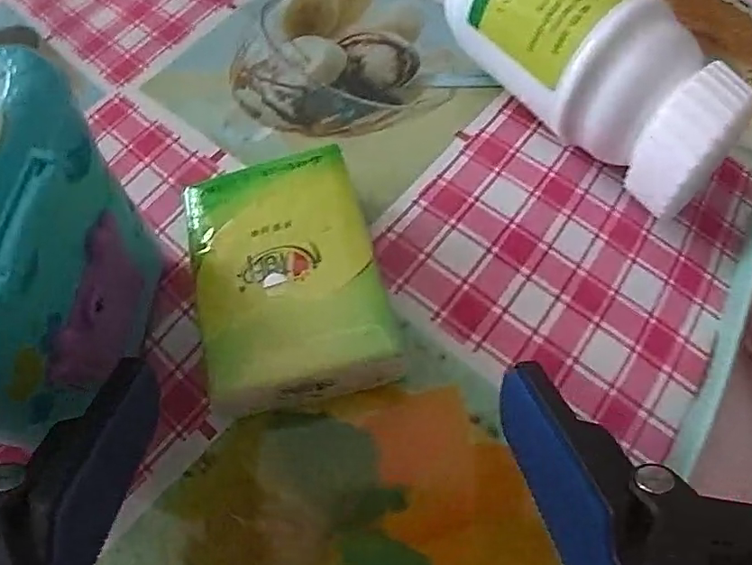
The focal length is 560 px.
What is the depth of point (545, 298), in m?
0.150
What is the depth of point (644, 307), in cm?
14.4
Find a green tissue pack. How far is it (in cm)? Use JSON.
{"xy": [292, 306], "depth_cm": 12.9}
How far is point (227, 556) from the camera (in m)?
0.121
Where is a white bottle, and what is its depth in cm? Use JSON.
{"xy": [592, 50], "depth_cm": 13.8}
